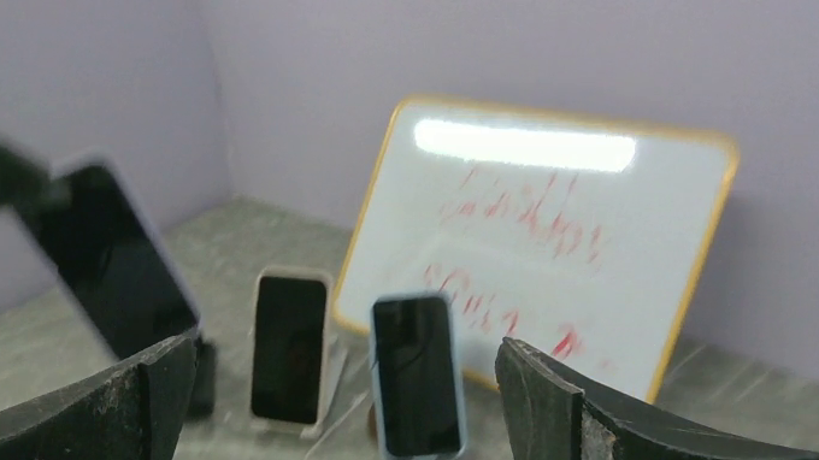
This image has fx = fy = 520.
1. I want to know the distance between the gripper fingertips and the phone at (417, 373). A rough figure will do. Write numbers in words.
thirty-two centimetres
2. does the gripper need to shift left to line up with the whiteboard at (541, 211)
no
3. How far should the end effector advance along its axis to be level with the whiteboard? A rough figure will do. Write numbers in words.
thirty-one centimetres
